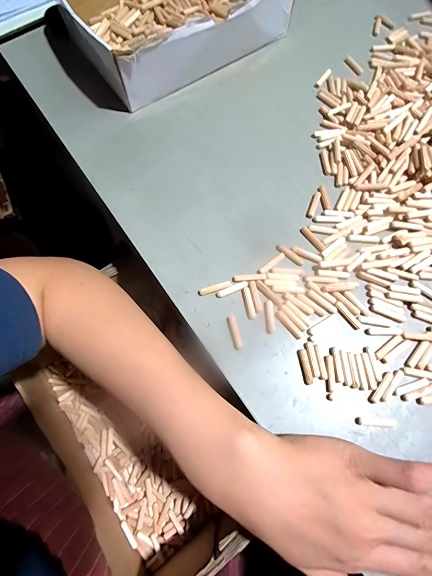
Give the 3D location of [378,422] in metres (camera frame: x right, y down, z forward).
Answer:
(0.130, 0.107, 0.250)

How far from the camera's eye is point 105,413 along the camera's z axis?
37.5 centimetres

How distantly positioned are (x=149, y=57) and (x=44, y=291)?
24.5cm

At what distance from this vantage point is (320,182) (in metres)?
0.324

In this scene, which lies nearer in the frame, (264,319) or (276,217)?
(264,319)

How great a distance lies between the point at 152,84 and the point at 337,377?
1.134 feet

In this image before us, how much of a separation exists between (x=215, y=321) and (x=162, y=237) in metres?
0.098

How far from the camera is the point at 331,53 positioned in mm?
383

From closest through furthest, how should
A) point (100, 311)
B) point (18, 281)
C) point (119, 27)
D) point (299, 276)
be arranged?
point (18, 281), point (100, 311), point (299, 276), point (119, 27)

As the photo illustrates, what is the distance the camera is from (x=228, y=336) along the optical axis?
275 millimetres

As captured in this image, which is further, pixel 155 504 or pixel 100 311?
pixel 155 504

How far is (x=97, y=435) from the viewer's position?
0.370 m

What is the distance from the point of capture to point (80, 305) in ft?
0.837

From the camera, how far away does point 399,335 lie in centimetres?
27.1

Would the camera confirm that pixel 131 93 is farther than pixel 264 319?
Yes

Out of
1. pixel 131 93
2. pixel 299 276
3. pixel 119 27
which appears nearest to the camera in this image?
pixel 299 276

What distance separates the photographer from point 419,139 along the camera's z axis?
0.312 m

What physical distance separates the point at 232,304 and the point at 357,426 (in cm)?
14.1

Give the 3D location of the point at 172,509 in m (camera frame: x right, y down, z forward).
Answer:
(-0.048, 0.243, 0.344)

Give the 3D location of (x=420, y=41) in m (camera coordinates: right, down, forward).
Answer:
(0.252, -0.304, 0.386)

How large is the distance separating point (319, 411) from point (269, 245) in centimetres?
15.3

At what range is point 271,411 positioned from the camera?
0.832 feet

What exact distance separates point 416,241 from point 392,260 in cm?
3.0
